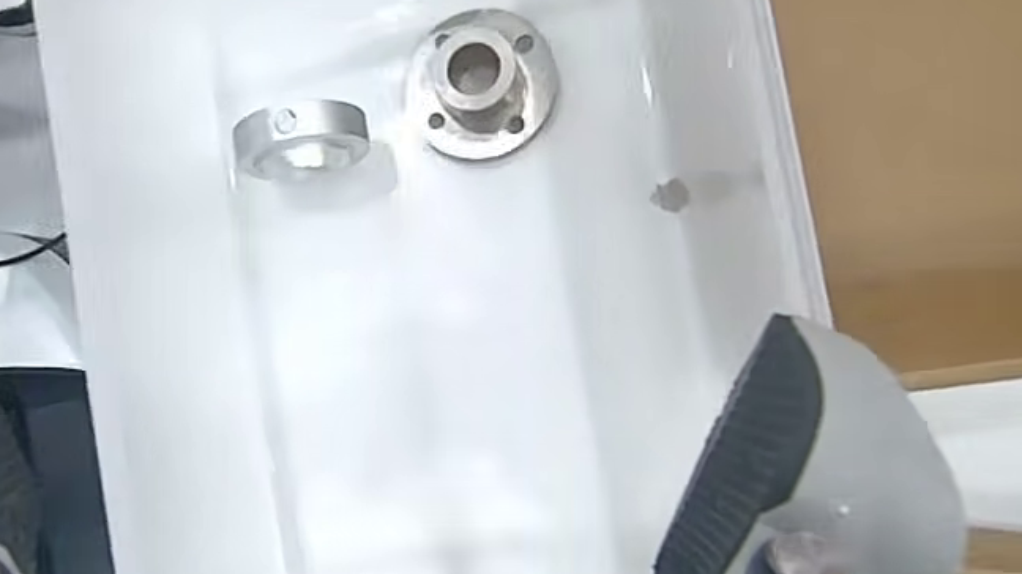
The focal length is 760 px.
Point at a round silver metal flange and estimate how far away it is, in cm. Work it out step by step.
Pixel: (481, 71)
Endpoints: (435, 147), (528, 23)
Apparent span = sqrt((528 - 435)**2 + (147 - 23)**2) = 155 px
Real span ~ 5.9 cm
Depth = focal length * real span / apparent span = 760 * 5.9 / 155 = 28.9 cm
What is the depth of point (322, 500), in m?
0.302
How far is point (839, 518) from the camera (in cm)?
7.9
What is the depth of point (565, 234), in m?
0.286
